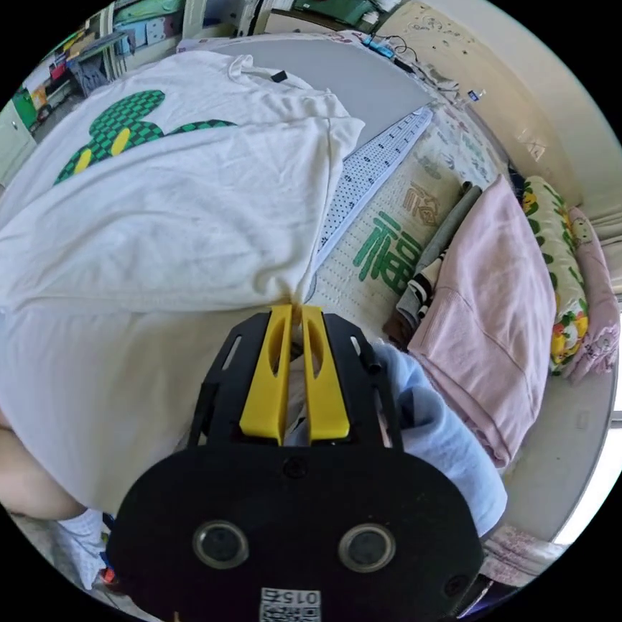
The point at <353, 268>: more than 60cm from the lens or not? True or false?
=> False
Identify the one closer to the camera: the point at <132, 388> or the point at <318, 285>.
=> point at <132, 388>
Which is farther out, the point at <434, 283> or the point at <245, 381>?
=> point at <434, 283>
Report the depth value at the point at <278, 285>. Answer in cm.
=> 18.3
Could you check if the point at <462, 249> is closer to the camera than 46cm? True or false?
=> True
Estimate the distance that separates the point at <245, 381> and the point at <462, 249>. Answer in cm.
=> 30.6
